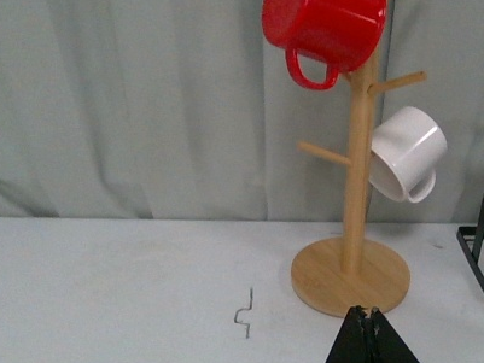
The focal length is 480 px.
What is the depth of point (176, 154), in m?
0.540
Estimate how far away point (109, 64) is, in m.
0.486
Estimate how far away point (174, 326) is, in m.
0.458
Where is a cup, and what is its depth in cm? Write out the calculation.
Position in the image: (324, 15)
Endpoints: (263, 6), (377, 45)
Apparent size = sqrt((377 - 263)**2 + (45 - 6)**2) = 120 px
Actual size ~ 9.0 cm
Distance = focal length * actual size / apparent size = 480 * 9.0 / 120 = 36.0 cm
